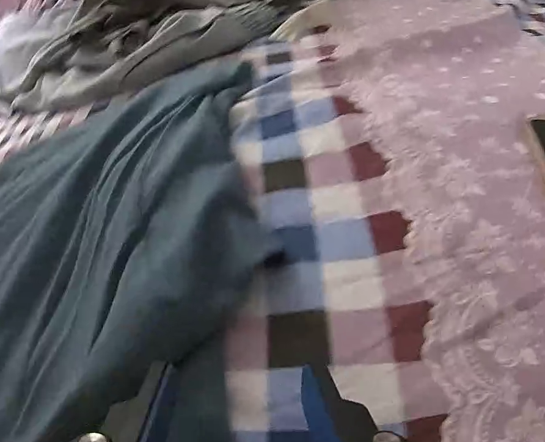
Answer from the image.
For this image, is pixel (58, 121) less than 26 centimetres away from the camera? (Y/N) N
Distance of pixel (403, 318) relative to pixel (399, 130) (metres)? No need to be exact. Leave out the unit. 0.11
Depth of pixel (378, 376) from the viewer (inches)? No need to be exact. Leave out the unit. 5
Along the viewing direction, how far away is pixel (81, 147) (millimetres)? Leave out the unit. 260
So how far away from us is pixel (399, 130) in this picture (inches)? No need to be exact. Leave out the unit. 8
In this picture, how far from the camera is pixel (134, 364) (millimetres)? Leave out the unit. 132
